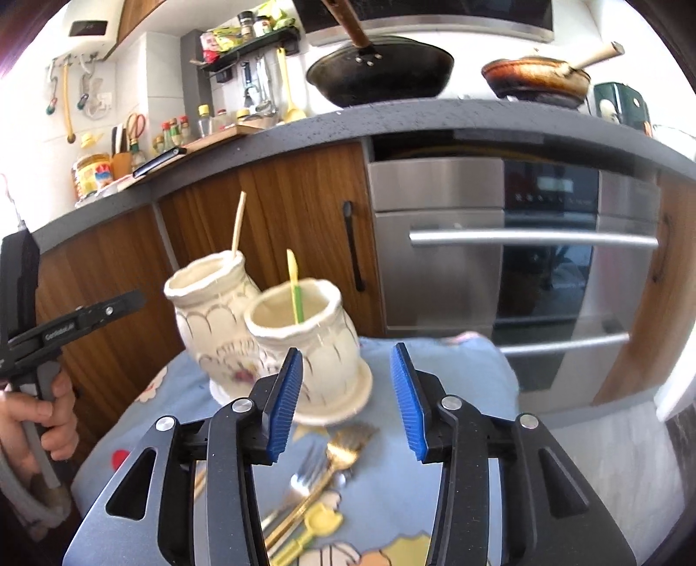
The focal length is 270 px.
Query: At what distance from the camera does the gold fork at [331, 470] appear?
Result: Looks like 17.9 centimeters.
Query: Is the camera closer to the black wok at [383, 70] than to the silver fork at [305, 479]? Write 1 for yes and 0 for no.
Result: 0
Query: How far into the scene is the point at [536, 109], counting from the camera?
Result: 23.1 centimeters.
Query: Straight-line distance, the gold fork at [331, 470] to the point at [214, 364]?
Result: Roughly 13.5 centimeters in a straight line.
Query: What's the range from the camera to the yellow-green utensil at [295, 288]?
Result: The depth is 23.2 centimeters.
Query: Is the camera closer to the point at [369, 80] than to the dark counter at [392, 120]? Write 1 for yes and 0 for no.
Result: 0
